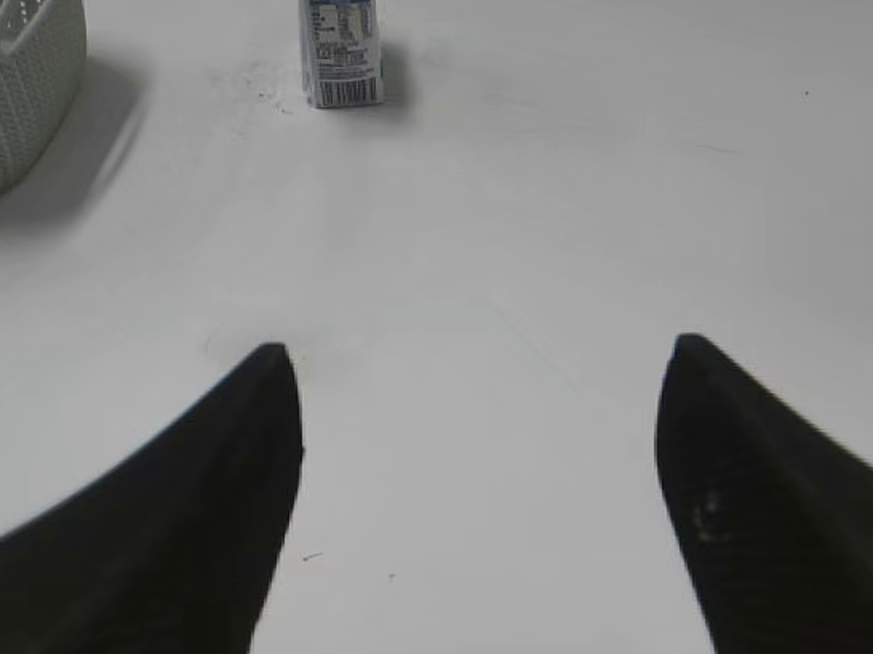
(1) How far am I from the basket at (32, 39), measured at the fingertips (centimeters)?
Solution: 33.4 centimetres.
